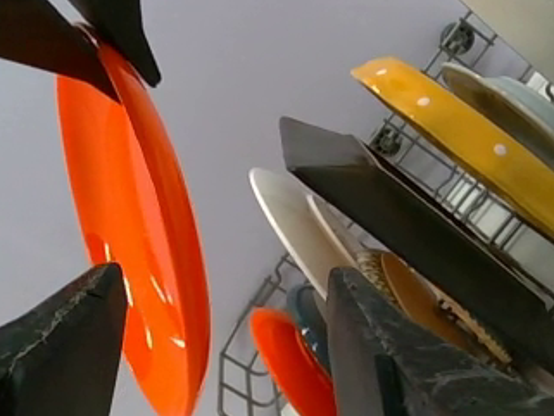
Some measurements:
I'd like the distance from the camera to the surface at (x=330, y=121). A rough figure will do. The surface at (x=330, y=121) sits about 69 cm away.
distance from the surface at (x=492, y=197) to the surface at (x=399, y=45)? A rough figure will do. I get 18 cm.
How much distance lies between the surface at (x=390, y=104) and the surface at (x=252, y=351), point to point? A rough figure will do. I get 41 cm.
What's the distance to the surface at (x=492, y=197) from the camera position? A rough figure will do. The depth is 59 cm.
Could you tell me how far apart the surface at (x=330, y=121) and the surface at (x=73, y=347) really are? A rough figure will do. roughly 60 cm
